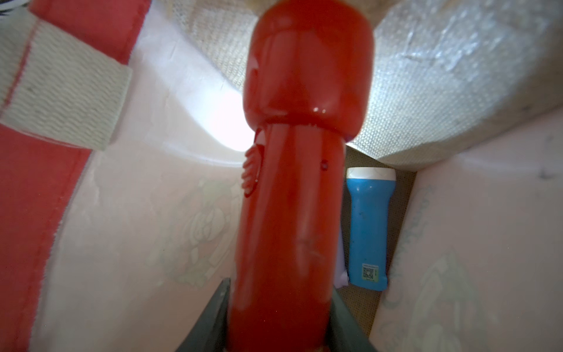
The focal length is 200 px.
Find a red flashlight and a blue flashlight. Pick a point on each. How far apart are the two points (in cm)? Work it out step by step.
Red flashlight: pixel (292, 182), depth: about 5.9 cm
Blue flashlight: pixel (369, 232), depth: about 20.1 cm
Difference across the image: about 10.4 cm
Depth difference = 20.1 - 5.9 = 14.2 cm
Straight-line distance = sqrt(difference across the image^2 + depth difference^2) = sqrt(10.4^2 + 14.2^2) = 17.6 cm
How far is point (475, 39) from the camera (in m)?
0.060
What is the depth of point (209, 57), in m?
0.118
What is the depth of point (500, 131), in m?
0.099
